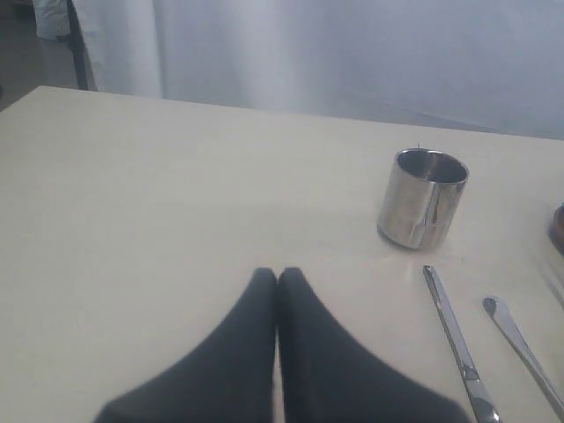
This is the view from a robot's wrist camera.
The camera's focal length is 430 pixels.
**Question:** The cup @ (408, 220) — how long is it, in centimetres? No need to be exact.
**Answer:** 10 cm, roughly.

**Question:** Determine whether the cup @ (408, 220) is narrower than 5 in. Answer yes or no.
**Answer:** yes

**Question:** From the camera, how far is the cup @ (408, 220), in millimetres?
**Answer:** About 397 mm.

